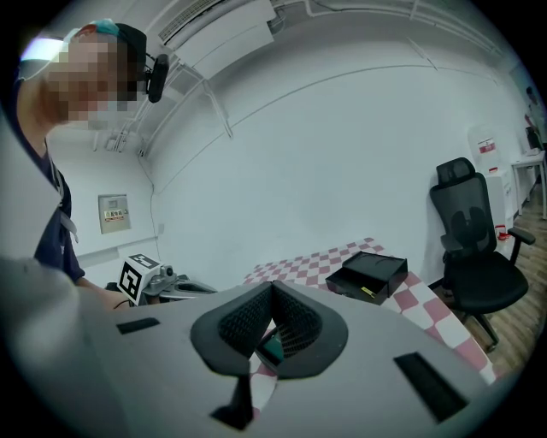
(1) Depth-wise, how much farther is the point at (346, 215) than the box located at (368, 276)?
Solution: 49.2cm
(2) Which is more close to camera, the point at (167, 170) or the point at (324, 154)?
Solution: the point at (324, 154)
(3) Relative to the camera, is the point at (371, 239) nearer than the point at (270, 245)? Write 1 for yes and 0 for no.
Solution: 1
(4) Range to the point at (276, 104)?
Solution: 94.1cm
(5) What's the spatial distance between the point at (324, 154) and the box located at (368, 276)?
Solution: 84.7cm
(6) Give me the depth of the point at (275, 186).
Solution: 103.2cm
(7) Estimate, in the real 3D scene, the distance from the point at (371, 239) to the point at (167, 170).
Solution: 256.6cm
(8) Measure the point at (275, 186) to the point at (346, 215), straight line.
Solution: 59.0cm
